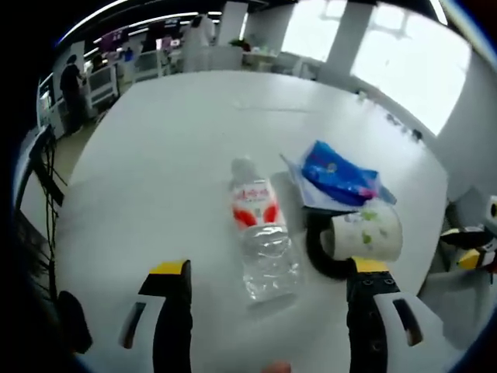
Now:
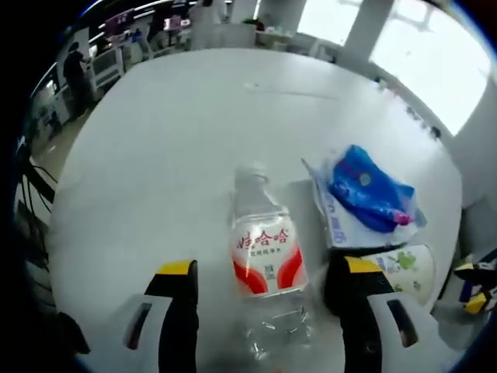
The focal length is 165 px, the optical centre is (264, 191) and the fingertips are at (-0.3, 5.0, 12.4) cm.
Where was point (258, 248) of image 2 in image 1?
[250, 198]
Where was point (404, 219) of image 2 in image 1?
[369, 193]
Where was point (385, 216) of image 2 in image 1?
[352, 192]
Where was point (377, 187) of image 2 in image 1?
[343, 172]
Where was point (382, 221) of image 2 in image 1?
[351, 196]
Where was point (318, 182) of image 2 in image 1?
[293, 169]
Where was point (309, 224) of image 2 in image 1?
[289, 200]
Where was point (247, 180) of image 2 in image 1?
[240, 166]
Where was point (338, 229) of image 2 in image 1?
[310, 198]
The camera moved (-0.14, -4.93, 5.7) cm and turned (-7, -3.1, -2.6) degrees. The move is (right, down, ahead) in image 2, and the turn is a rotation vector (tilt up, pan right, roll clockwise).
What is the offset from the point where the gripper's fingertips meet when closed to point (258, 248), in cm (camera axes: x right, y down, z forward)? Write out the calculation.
Match in image 1: (250, 198)
Lens distortion: small
With the camera's turn undone = (250, 198) rotated by (7, 3.1, 2.6) degrees = (259, 177)
Parallax in y = 177 - 248 = -71 px
Pixels from centre = 177 - 191 = -14 px
Depth = (focal length · move down - pixels from centre · move ahead) / parallax = (165 · (-4.93) - (-14) · 5.7) / (-71) = (-813.45 - (-79.8)) / (-71) = -733.65 / (-71) = 10.3 cm
Right of the camera = (x - centre x) · depth / focal length = (258 - 264) · 10.3 / 165 = -0.4 cm
Down from the camera = (y - centre y) · depth / focal length = (248 - 191) · 10.3 / 165 = 3.6 cm
Offset = (right, down, depth) - fingertips = (-0.4, 3.6, 10.3) - (-0.3, 5.0, 12.4) = (-0.1, -1.4, -2.1) cm
Would the fingertips close on that exact spot? maybe
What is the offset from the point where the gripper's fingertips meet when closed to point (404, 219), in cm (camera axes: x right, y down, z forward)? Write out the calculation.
Match in image 1: (369, 193)
Lens distortion: too large to triangulate
Depth ≈ 15.1 cm
Right of the camera ≈ 17.8 cm
Down from the camera ≈ 3.6 cm
Offset = (right, down, depth) - fingertips = (17.8, 3.6, 15.1) - (-0.3, 5.0, 12.4) = (18.1, -1.4, 2.7) cm
Would the fingertips close on that exact spot? no
